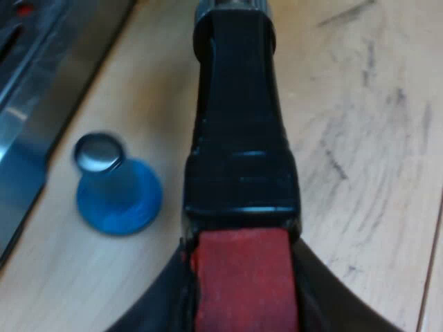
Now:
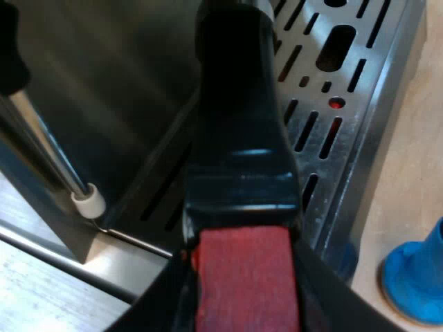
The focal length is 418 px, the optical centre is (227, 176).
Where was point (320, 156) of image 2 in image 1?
out of view
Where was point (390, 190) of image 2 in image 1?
[112, 104]
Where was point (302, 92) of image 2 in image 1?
out of view
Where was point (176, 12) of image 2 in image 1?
out of view
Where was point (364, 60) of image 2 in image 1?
out of view
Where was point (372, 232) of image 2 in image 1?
hidden
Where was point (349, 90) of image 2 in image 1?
out of view
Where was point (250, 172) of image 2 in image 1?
moved
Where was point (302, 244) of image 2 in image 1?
on the gripper
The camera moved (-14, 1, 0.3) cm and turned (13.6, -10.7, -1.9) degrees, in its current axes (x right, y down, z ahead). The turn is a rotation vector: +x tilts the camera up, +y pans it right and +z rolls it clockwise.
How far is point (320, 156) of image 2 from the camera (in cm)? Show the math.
In image 1: out of view, so can't triangulate
Estimated depth ≈ 25.7 cm
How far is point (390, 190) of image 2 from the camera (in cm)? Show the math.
In image 1: (112, 104)
Lens distortion: small
With the camera's turn undone = (112, 104) rotated by (-13.6, 10.7, 1.9) degrees = (195, 203)
Shift in x = 195 − 390 = -195 px
Pixels from centre = 195 − 227 = -32 px
Depth = (focal length × move right − pixels from centre × move ahead) ÷ shift = (418 × (-14) − (-32) × 0.3) ÷ (-195) = (-5852 − (-9.6)) ÷ (-195) = -5842.4 ÷ (-195) = 30.0 cm
